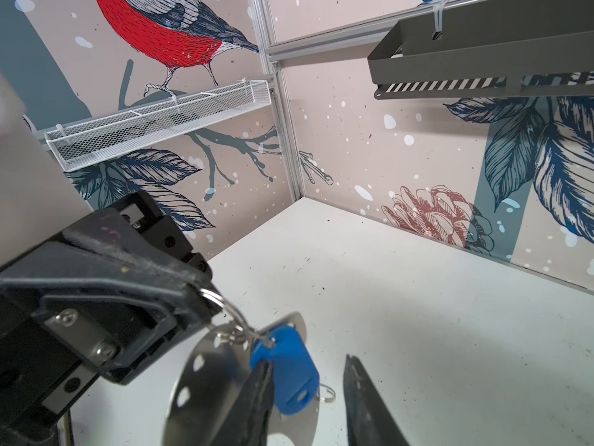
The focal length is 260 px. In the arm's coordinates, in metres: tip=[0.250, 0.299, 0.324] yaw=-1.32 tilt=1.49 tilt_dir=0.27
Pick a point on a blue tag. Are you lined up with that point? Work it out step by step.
Blue tag: pixel (297, 385)
Spot straight below the gripper: (309, 385)
Gap right in the image: about -0.005 m
Gap up in the image: about 0.000 m
Image right, in the arm's axes = (cos(yaw), sin(yaw)) = (cos(-1.32), sin(-1.32)) = (0.248, -0.969)
Image up, in the arm's axes = (-sin(yaw), cos(yaw)) = (0.969, 0.248)
Move = gap right * image right + gap up * image up = -0.005 * (0.248, -0.969) + 0.000 * (0.969, 0.248) = (-0.001, 0.005) m
Target = tip + move = (0.250, 0.299) + (-0.001, 0.005) = (0.249, 0.304) m
Length of the move = sqrt((-0.001)^2 + 0.005^2) = 0.005 m
Lined up (within 0.02 m)? 0.005 < 0.02, so yes
